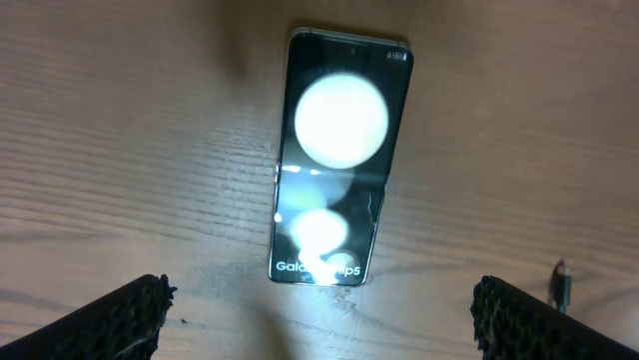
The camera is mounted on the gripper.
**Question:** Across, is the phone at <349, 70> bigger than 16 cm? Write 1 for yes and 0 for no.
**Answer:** 0

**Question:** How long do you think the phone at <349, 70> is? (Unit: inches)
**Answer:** ~6.4 in

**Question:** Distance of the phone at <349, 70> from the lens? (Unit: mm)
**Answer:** ~182 mm

